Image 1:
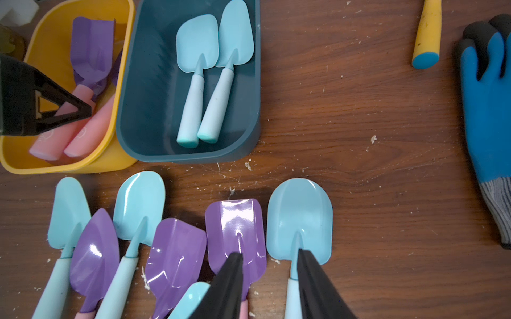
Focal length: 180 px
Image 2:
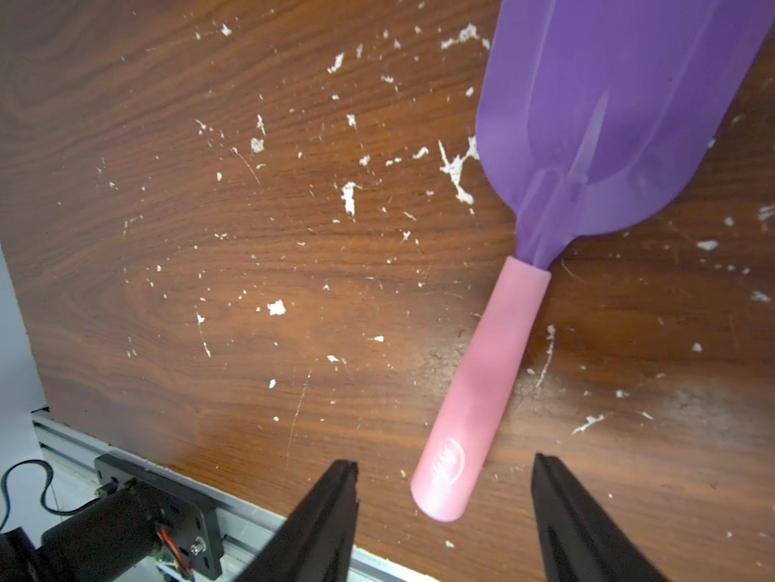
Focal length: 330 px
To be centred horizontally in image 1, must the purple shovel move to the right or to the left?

Right

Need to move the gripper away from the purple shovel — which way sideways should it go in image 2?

Left

